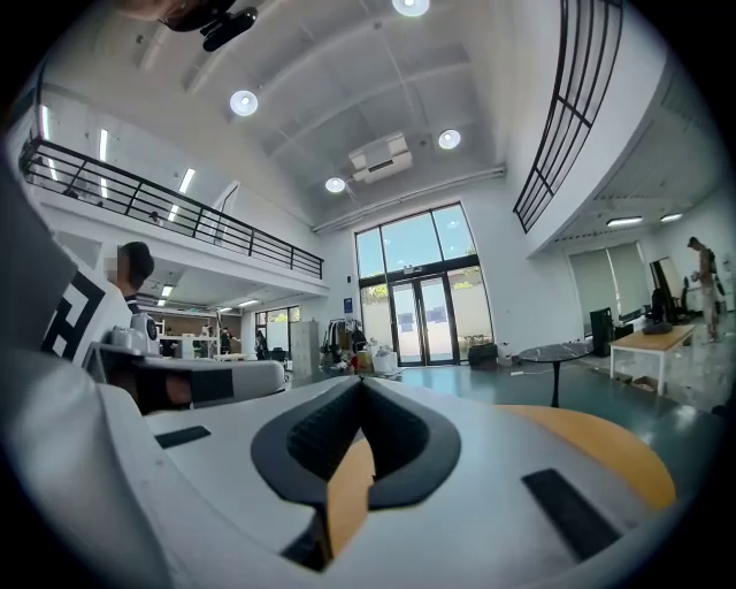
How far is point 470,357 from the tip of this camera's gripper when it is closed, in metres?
4.103

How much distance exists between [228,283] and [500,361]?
6163mm

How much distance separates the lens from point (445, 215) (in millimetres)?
4267

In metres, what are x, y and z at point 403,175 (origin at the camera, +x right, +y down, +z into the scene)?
(1.146, -3.487, 4.425)

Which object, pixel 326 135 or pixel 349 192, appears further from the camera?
pixel 349 192

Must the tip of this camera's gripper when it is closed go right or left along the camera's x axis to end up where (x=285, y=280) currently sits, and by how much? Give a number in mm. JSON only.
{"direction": "left", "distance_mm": 1858}

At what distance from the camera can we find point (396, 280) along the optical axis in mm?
4684

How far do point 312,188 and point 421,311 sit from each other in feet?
16.057

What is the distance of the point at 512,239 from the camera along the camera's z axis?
321.0 cm

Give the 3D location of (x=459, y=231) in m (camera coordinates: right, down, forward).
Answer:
(2.498, -1.638, 4.049)

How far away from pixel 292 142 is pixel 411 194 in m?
3.326

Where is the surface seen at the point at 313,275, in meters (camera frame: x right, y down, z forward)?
(-1.568, -0.583, 5.222)

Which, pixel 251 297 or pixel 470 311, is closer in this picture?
pixel 470 311

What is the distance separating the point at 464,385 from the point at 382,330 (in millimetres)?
2537

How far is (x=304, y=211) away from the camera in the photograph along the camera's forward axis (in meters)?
5.115

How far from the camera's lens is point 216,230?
111.83 inches

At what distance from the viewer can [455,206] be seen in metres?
4.150

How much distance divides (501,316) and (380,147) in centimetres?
460.7

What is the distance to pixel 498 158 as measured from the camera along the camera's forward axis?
9.438 feet

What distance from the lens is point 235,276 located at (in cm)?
280.0

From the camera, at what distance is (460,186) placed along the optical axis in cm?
390.9

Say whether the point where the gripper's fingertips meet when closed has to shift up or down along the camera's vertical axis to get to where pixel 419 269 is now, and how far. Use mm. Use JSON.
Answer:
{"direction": "up", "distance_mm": 703}

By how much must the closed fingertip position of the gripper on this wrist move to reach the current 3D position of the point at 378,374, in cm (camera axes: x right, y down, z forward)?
(32.4, 164.7, 335.8)

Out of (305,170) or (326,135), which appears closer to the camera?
(326,135)

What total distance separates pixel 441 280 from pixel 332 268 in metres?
3.230
